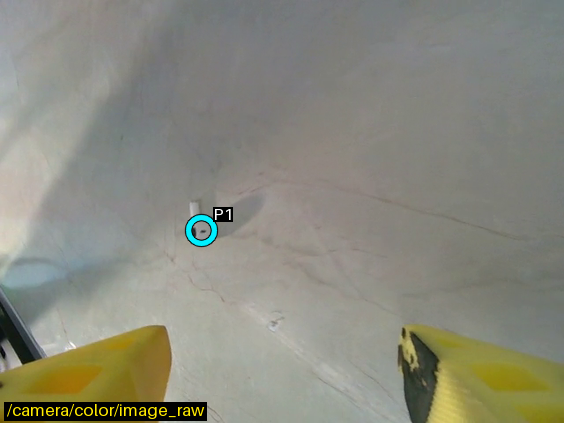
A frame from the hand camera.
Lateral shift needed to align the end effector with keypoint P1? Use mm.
left by 50 mm
